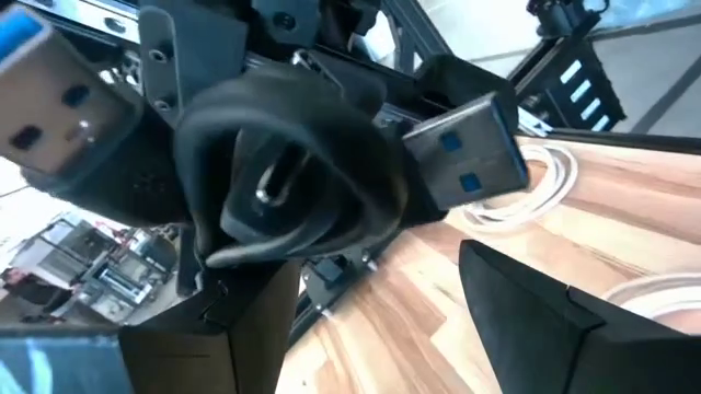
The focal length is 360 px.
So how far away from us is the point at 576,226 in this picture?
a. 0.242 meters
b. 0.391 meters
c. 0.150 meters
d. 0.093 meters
b.
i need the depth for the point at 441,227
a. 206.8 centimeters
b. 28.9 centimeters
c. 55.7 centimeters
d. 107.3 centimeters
c.
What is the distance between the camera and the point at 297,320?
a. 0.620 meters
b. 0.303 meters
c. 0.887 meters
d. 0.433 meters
a.
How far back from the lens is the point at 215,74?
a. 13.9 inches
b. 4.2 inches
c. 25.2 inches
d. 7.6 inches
b.
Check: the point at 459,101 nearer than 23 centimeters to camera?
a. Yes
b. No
a.
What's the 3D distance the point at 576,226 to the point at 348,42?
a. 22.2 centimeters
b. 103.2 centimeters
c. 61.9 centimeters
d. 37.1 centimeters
d.
